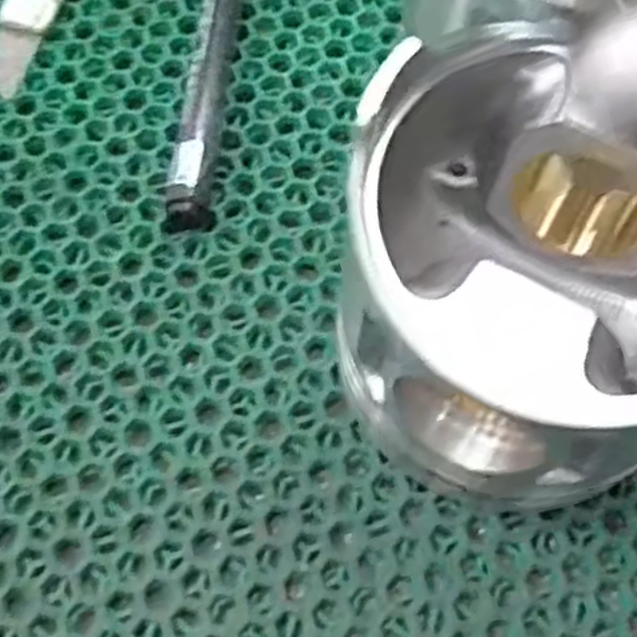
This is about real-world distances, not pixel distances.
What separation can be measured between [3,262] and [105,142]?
0.203 feet

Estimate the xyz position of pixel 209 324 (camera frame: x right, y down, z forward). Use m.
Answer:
(-0.038, 0.002, 0.291)

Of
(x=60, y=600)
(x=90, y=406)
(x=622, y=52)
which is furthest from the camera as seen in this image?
(x=90, y=406)

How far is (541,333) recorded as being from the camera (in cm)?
19.7

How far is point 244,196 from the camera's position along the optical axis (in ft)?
1.025

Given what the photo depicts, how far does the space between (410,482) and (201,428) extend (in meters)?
0.070

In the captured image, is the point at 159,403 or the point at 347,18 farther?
the point at 347,18

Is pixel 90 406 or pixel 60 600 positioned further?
pixel 90 406

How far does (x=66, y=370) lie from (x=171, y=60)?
139mm

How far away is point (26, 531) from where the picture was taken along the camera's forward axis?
257 millimetres

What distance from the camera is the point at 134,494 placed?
26.4cm

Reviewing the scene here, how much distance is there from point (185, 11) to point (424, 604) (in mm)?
252

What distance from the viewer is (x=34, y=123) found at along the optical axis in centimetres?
32.8

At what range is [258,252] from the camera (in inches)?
11.92

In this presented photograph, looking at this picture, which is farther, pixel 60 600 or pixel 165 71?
pixel 165 71

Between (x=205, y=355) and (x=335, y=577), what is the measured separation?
0.086 m

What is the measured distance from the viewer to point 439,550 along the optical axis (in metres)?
0.258

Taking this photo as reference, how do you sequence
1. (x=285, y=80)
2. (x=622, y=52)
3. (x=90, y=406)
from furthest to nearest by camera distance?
(x=285, y=80), (x=90, y=406), (x=622, y=52)

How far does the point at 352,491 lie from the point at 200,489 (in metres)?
0.049

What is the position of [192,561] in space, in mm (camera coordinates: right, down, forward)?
(-40, 76, 255)

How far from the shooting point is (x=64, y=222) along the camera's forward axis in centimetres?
30.8

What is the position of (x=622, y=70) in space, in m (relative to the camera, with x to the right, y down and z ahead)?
(0.068, -0.055, 0.195)

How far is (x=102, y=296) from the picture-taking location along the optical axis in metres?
0.295
